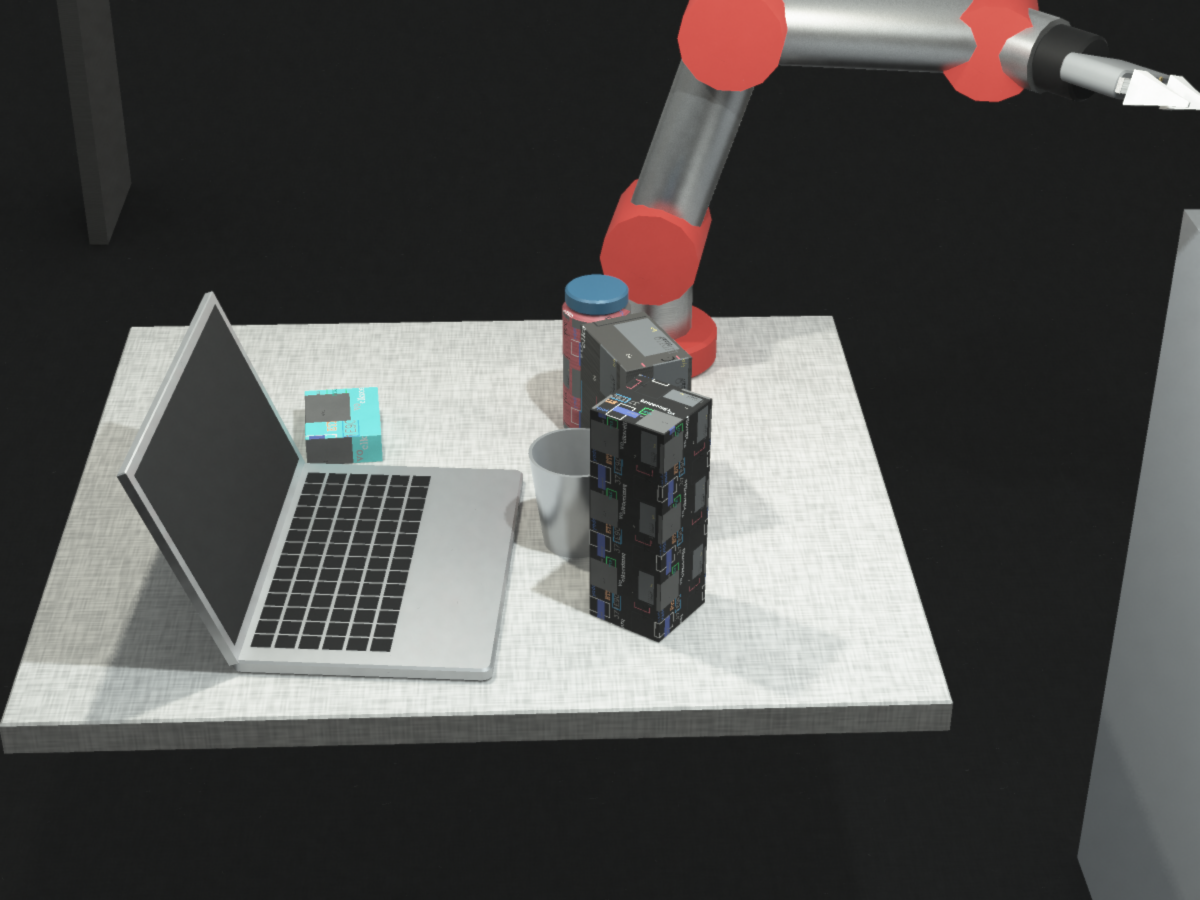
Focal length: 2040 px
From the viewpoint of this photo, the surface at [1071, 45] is six feet away.
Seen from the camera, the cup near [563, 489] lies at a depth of six feet.
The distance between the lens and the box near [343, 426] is six feet.
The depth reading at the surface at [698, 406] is five feet.
